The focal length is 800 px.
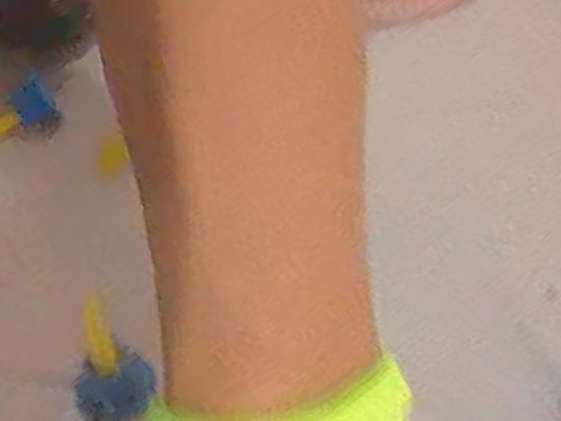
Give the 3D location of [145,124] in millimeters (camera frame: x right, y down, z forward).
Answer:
(-32, -20, 189)

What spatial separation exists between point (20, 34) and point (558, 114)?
319 millimetres

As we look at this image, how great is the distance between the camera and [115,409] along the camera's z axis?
0.329 metres

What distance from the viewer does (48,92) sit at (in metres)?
0.453

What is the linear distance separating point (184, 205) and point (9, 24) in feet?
1.068

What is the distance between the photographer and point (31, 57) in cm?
45.7

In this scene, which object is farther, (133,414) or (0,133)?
(0,133)

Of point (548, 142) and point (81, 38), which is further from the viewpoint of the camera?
point (81, 38)

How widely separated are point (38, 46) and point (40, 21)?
14 mm

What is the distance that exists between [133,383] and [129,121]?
0.167m

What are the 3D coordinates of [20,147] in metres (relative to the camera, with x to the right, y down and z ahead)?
(-0.147, -0.035, 0.452)

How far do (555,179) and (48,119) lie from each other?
28.6cm

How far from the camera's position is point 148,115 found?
187mm

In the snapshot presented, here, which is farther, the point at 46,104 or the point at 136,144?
the point at 46,104

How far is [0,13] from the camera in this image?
0.459 m

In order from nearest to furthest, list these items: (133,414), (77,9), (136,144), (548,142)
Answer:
(136,144)
(548,142)
(133,414)
(77,9)

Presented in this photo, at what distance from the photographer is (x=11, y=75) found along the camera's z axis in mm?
459

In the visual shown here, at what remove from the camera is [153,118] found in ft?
0.607

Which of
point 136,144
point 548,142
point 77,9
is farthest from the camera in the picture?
point 77,9

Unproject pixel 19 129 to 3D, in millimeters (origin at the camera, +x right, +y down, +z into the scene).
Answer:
(-148, -46, 455)

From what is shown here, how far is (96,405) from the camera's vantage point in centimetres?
33.4

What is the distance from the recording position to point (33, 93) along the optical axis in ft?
1.496

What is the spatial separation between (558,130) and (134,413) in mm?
195
